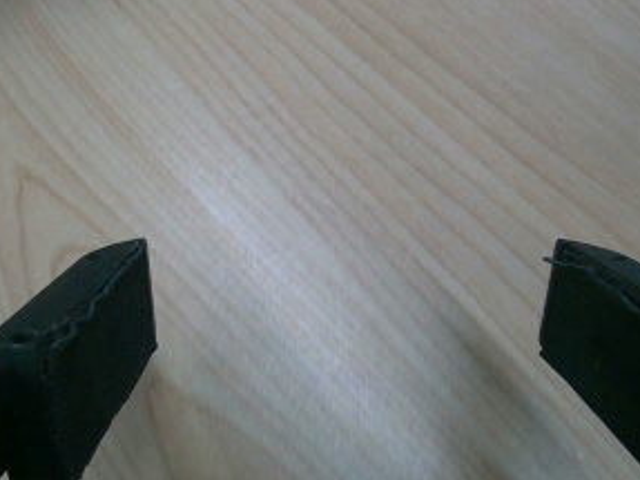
Between the surface at (607,271) and the surface at (514,284), the lens is nearest to the surface at (607,271).
The real-world distance between the surface at (172,41) and the surface at (313,318) is approximately 0.108 metres.
The surface at (179,458) lies at a distance from the surface at (607,271) of about 0.089 metres.
Of the surface at (313,318) and the surface at (172,41), nearest the camera position is the surface at (313,318).
